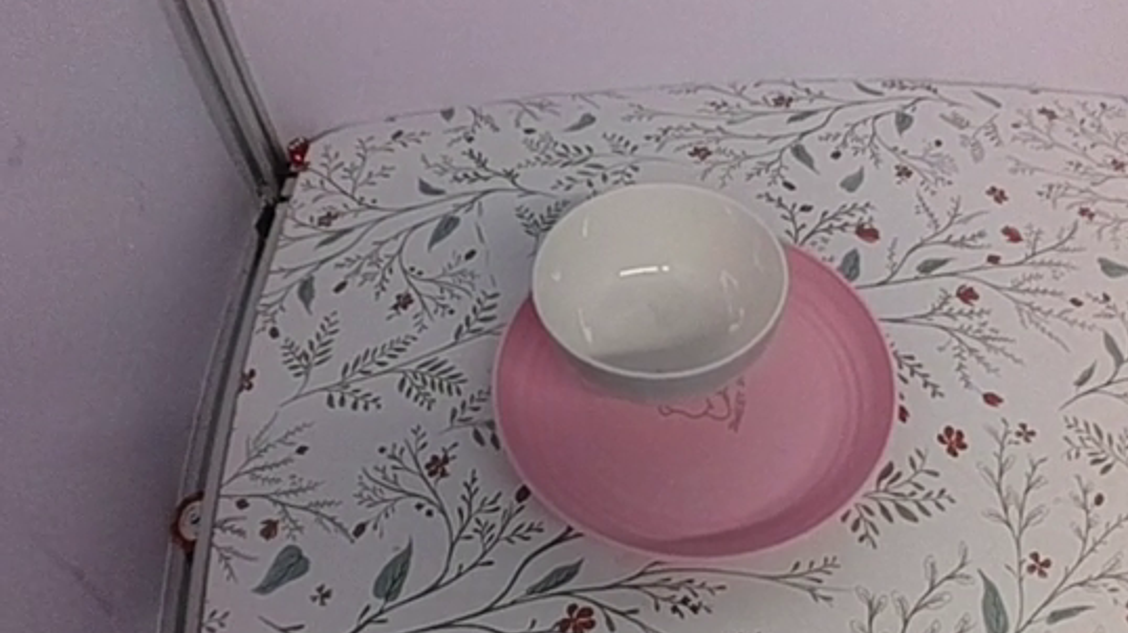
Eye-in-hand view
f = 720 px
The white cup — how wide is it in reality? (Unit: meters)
Approximately 0.115 m.
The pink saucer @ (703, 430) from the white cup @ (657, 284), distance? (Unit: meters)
Approximately 0.079 m.
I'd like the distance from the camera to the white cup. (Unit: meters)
Approximately 0.365 m.
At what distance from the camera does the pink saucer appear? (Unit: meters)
Approximately 0.350 m.
